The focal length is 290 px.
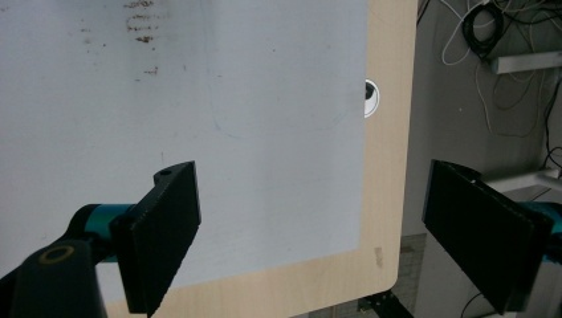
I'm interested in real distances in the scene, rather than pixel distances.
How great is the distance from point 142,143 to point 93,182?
6.9 cm

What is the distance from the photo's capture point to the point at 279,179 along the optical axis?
38.2 centimetres

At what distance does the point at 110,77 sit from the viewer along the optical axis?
0.301 meters

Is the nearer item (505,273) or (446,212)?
(505,273)

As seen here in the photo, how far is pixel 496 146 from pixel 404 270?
737mm

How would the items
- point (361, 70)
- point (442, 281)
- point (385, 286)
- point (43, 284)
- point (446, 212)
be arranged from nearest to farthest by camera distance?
point (43, 284) → point (446, 212) → point (361, 70) → point (385, 286) → point (442, 281)

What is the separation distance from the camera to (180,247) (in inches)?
3.35

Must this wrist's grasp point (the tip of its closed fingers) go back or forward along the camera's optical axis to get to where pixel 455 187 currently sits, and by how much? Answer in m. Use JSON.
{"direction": "back", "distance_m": 0.024}

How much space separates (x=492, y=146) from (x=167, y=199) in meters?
1.639

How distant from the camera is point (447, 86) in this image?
1.200 m

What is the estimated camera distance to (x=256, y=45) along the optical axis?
333 millimetres

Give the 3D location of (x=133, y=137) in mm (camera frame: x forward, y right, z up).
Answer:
(322, -164, 25)

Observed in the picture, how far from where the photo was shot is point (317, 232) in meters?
0.420

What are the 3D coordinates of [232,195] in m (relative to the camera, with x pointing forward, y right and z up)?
(0.370, -0.061, -0.046)

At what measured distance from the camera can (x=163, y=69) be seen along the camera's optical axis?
31.3 centimetres

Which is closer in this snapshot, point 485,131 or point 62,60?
point 62,60

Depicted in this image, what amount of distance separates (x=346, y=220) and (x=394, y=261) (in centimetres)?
15.5

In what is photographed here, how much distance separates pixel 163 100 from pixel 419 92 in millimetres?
1123

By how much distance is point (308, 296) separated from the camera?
0.471 meters

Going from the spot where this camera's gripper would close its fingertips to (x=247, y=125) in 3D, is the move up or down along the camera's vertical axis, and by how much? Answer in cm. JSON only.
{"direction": "up", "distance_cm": 5.1}

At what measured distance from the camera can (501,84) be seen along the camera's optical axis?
4.173 ft

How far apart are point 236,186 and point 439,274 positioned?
4.941 feet

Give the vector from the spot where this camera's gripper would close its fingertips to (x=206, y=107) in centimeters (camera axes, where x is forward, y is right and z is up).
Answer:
(22.3, -9.5, 6.9)

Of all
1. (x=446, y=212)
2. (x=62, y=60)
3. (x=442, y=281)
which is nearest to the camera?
(x=446, y=212)

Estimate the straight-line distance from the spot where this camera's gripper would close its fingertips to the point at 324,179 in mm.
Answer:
294

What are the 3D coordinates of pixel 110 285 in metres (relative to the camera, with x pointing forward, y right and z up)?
(0.363, -0.215, -0.160)

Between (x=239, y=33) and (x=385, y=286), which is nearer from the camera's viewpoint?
(x=239, y=33)
